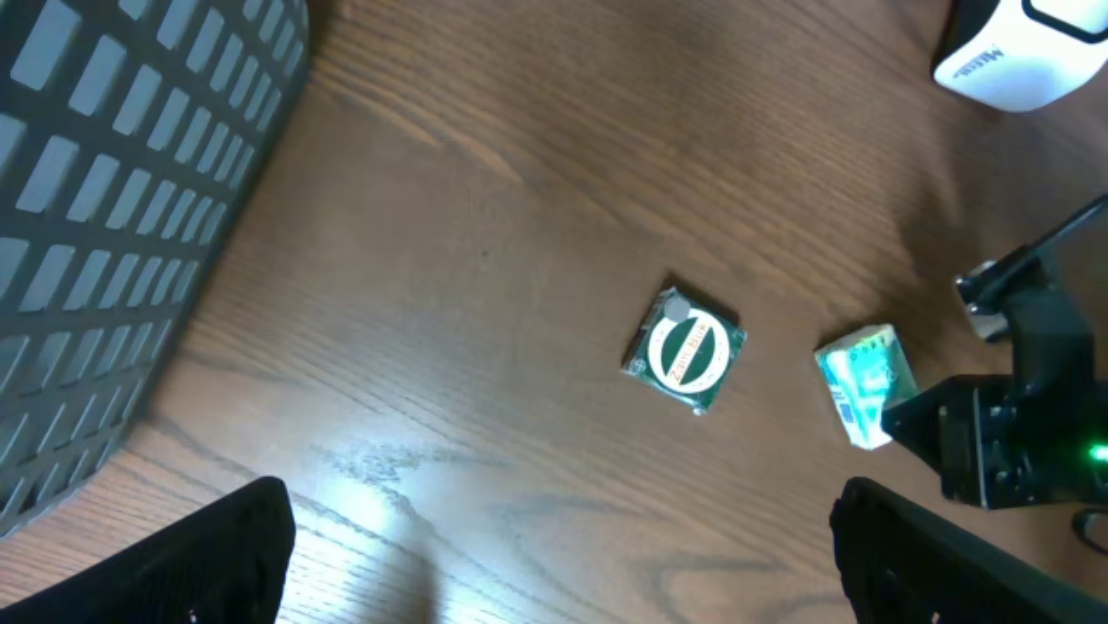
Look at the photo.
vertically in the picture, does the grey slatted basket located at [151, 85] go down or up to reach the green packet located at [686, 345]? Format: JSON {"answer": "down"}
Is the green packet located at [686, 345] under 9 centimeters across? Format: JSON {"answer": true}
Where the teal packet located at [863, 363] is the reference, is the grey slatted basket located at [151, 85] right or left of it in the photo? Format: JSON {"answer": "left"}
For the teal packet located at [863, 363] to end up at the green packet located at [686, 345], does it shift right or left? Format: JSON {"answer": "left"}
